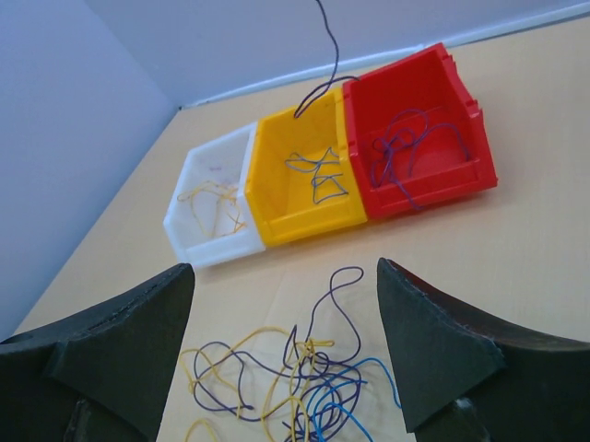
Is the yellow bin at <275, 214> horizontally offset to the right of the gripper?
[a] Yes
[b] No
b
quick one: does the white bin at <201, 232> have to move left or right to line up with the gripper?
[a] right
[b] left
a
